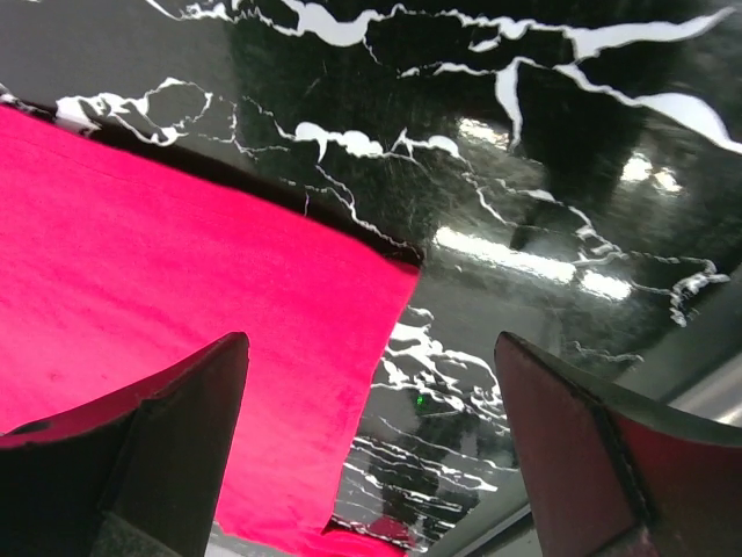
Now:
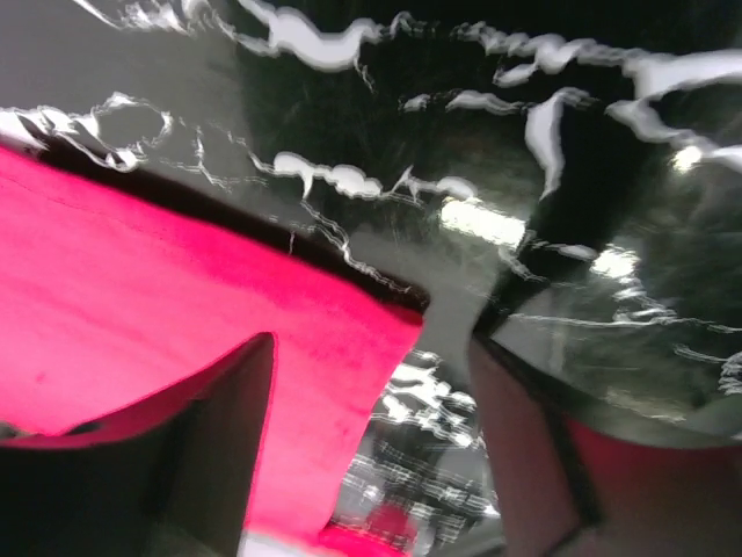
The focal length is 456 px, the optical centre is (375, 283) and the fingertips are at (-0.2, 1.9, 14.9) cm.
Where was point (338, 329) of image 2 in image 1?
[344, 287]
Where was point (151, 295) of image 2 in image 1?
[175, 268]
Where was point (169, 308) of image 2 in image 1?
[191, 280]
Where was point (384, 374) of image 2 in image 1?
[384, 334]
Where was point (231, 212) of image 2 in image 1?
[256, 181]
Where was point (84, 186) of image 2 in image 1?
[130, 159]
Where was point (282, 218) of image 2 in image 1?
[300, 182]
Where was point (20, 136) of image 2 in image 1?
[78, 119]
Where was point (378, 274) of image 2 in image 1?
[380, 230]
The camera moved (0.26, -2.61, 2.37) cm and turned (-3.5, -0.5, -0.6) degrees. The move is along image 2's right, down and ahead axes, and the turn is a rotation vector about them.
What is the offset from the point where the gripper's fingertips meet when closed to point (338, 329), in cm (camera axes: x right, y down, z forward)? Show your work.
Same point in image 1: (344, 287)
Lens distortion: small
Without the rotation = (344, 287) rotated by (3.5, 0.5, 0.6) degrees = (348, 259)
Shift in y = 259 - 329 = -70 px
Pixels from centre = 259 - 283 = -24 px
Depth = (focal length * move down - pixels from centre * move ahead) / shift = (456 * (-2.61) - (-24) * 2.37) / (-70) = (-1190.16 - (-56.88)) / (-70) = -1133.28 / (-70) = 16.2 cm
Right of the camera = (x - centre x) * depth / focal length = (338 - 375) * 16.2 / 456 = -1.3 cm
Down from the camera = (y - centre y) * depth / focal length = (329 - 283) * 16.2 / 456 = 1.6 cm
Offset = (right, down, depth) - fingertips = (-1.3, 1.6, 16.2) - (-0.2, 1.9, 14.9) = (-1.1, -0.3, 1.3) cm
Would closing now pinch that exact spot? maybe
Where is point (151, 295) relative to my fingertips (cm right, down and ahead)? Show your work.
Same point in image 1: (175, 268)
Lens distortion: small
Without the rotation = (175, 268) rotated by (3.5, 0.5, 0.6) degrees = (179, 238)
Shift in y = 238 - 295 = -57 px
Pixels from centre = 238 - 283 = -45 px
Depth = (focal length * move down - pixels from centre * move ahead) / shift = (456 * (-2.61) - (-45) * 2.37) / (-57) = (-1190.16 - (-106.65)) / (-57) = -1083.51 / (-57) = 19.0 cm
Right of the camera = (x - centre x) * depth / focal length = (151 - 375) * 19.0 / 456 = -9.3 cm
Down from the camera = (y - centre y) * depth / focal length = (295 - 283) * 19.0 / 456 = 0.5 cm
Offset = (right, down, depth) - fingertips = (-9.3, 0.5, 19.0) - (-0.2, 1.9, 14.9) = (-9.1, -1.4, 4.1) cm
Would closing now pinch that exact spot? no
